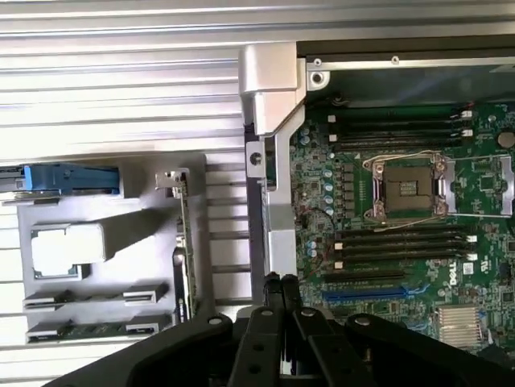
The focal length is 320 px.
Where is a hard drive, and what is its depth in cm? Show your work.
Location: (67, 178)
Edge pixels: (58, 163), (60, 195)
Apparent size = √((60 − 58)² + (195 − 163)²) = 32 px
True size ≈ 2.4 cm
Distance = focal length × true size / apparent size = 320 × 2.4 / 32 = 24.0 cm
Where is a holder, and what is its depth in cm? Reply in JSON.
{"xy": [84, 243], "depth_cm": 22.4}
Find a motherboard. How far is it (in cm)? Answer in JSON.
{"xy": [321, 193], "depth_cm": 35.2}
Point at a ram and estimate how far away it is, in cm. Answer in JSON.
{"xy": [100, 328], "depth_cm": 36.3}
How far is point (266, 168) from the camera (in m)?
0.218
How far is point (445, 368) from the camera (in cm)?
7.8
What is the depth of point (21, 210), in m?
0.359
